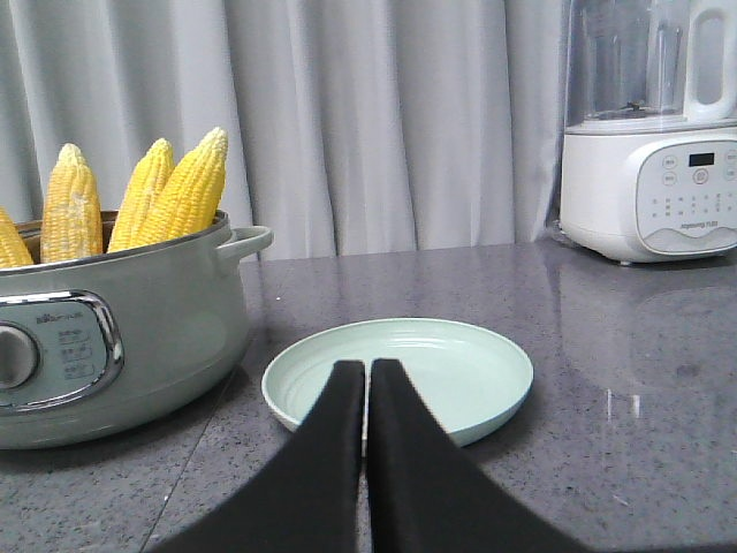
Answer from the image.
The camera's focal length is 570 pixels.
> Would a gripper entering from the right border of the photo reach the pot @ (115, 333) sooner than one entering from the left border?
No
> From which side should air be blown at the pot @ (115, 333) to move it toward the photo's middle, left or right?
Left
